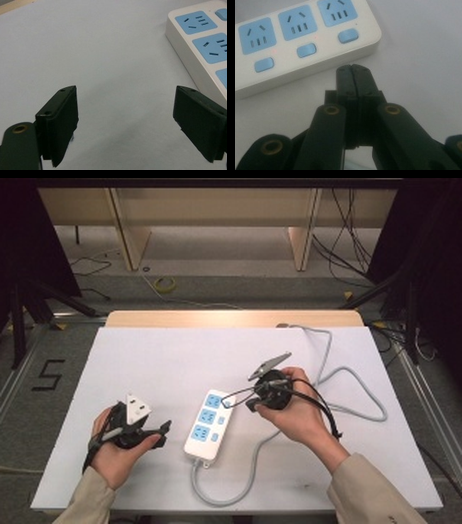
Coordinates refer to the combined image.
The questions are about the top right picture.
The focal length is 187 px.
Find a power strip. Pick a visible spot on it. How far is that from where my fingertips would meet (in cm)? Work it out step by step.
Where the fingertips would meet: pixel (349, 78), depth ~ 11.2 cm
Power strip: pixel (295, 37), depth ~ 18.0 cm
Forward = object depth - fingertip depth = 18.0 - 11.2 = 6.8 cm
Right of the fingertips ~ -4.7 cm
Down from the fingertips ~ -3.6 cm
Straight-line distance = sqrt(forward**2 + right**2 + down**2) = sqrt(6.8**2 + (-4.7)**2 + (-3.6)**2) = 9.0 cm
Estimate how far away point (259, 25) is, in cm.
18.7
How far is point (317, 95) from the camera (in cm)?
19.2
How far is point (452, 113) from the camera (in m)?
0.181
